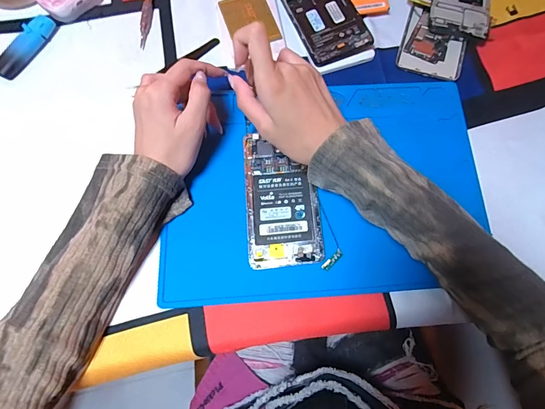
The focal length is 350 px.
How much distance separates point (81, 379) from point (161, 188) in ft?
0.58

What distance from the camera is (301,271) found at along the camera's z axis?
32.3 centimetres

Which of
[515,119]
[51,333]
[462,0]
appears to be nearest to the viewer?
[51,333]

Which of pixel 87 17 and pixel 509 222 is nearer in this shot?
pixel 509 222

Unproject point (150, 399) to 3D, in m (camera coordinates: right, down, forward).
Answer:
(-0.342, 0.560, 1.038)

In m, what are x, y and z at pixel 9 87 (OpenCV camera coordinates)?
(-0.285, -0.128, 0.426)

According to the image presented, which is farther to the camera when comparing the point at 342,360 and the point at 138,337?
the point at 342,360

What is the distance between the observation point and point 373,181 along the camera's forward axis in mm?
278

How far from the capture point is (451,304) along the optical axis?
30.5 centimetres

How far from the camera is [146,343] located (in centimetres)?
31.9

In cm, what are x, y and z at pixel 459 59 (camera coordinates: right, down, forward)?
(22.0, -17.0, 38.4)

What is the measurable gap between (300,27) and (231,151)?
17.0 cm

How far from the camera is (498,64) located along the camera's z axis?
0.38 meters

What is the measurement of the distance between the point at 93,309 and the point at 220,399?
0.766ft

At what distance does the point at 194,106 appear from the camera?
31.7 centimetres

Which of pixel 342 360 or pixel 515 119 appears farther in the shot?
pixel 342 360

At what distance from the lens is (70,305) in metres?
0.29

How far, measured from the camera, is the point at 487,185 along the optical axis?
0.34m

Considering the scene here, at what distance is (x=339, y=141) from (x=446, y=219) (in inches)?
4.32

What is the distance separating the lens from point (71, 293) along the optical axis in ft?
0.96

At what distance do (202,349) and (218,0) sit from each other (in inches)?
15.40

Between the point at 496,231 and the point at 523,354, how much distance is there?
123 mm

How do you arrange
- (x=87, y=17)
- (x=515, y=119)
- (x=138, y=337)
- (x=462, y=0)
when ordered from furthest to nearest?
(x=87, y=17)
(x=462, y=0)
(x=515, y=119)
(x=138, y=337)
